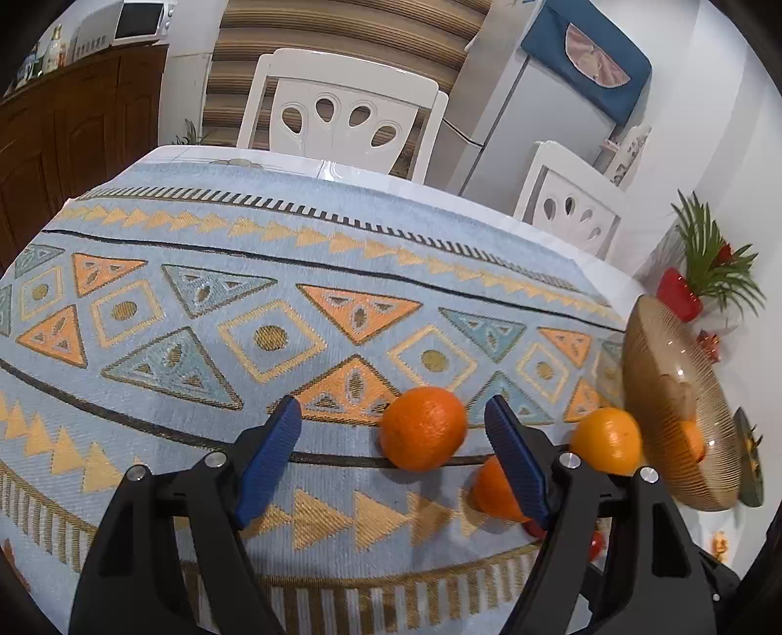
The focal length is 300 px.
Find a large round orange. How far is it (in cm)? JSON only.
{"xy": [424, 424], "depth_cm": 12.3}
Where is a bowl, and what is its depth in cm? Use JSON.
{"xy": [650, 349], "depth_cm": 17.4}
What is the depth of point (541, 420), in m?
0.188
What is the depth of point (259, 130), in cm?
45.3
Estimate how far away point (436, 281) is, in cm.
24.0
